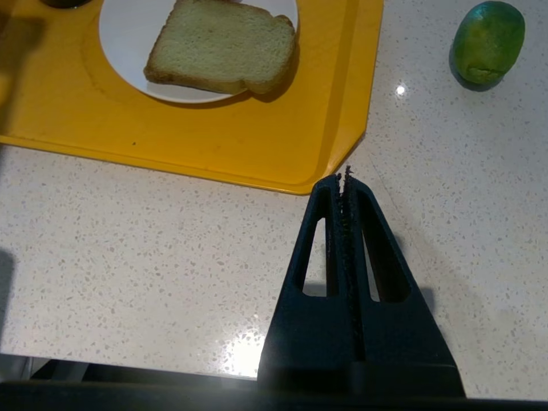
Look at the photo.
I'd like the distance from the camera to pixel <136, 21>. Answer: Approximately 0.368 m.
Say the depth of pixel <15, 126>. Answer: Roughly 0.374 m from the viewpoint.
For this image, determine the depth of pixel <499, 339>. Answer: Depth: 0.298 m.
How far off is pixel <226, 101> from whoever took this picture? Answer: 0.370 m from the camera.
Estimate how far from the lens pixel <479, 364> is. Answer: It's about 0.294 m away.
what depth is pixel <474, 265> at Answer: I'd estimate 0.316 m.
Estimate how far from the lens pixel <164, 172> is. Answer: Somewhere near 0.353 m.
